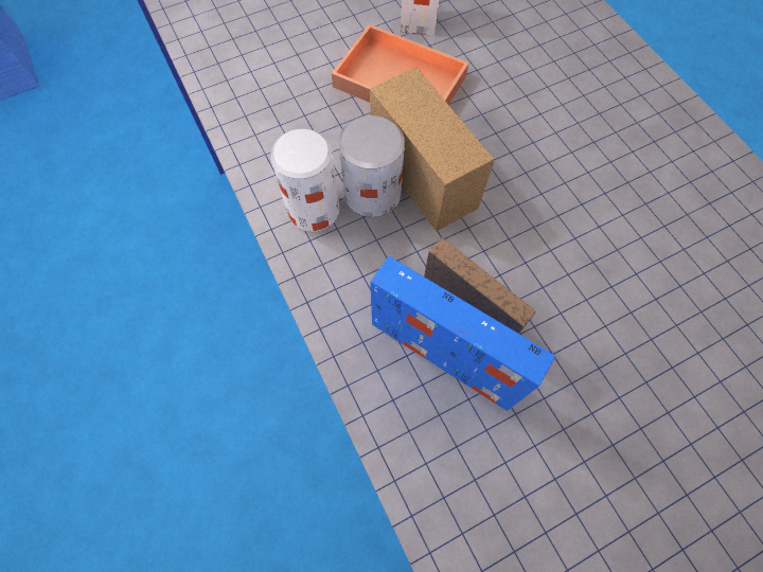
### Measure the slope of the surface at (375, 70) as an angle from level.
Around 0°.

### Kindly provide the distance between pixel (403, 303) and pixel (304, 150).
Around 8.0 inches.

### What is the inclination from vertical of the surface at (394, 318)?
Around 0°.

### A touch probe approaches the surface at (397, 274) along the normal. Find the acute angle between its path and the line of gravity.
Around 0°.

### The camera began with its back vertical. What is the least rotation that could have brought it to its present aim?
Around 67°.

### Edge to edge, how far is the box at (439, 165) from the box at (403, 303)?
Around 4.5 inches.

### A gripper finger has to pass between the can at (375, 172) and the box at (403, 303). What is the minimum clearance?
Around 4.6 inches.

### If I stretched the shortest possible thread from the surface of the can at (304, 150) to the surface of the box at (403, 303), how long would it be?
Around 4.9 inches.

